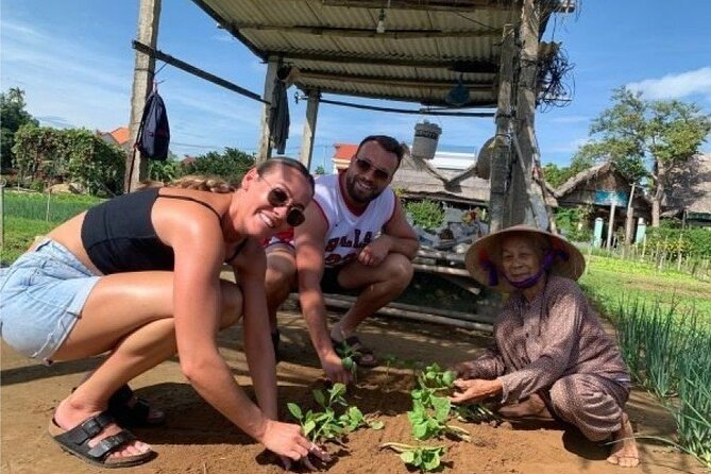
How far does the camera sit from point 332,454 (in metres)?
2.14

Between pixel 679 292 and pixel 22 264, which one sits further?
pixel 679 292

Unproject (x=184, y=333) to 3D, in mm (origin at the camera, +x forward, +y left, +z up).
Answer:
(1727, 496, -279)

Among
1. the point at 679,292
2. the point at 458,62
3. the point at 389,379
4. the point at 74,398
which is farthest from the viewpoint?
the point at 679,292

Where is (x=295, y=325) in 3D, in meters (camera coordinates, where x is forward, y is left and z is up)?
(4.39, 0.44, -0.65)

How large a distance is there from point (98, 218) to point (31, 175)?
31.1 meters

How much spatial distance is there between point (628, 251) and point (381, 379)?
85.5ft

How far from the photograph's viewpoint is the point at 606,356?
2.45 m

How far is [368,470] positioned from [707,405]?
137cm

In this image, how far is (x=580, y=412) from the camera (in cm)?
230

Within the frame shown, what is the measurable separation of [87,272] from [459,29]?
4.93 metres

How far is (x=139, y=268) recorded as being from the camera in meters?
2.09

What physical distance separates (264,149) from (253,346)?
6.21 meters

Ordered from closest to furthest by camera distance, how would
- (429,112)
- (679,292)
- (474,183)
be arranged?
1. (429,112)
2. (679,292)
3. (474,183)

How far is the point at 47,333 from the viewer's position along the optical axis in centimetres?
192

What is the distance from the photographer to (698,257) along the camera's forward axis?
23469mm

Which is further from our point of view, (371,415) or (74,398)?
(371,415)

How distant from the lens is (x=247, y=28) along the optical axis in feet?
21.9

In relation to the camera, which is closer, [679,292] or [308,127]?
[308,127]

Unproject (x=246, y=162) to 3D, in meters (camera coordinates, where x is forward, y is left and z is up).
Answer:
(36.22, 6.65, 4.55)

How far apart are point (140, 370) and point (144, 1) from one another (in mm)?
3323

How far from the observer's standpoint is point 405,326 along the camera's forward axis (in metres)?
5.00

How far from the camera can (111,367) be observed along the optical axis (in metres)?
1.94
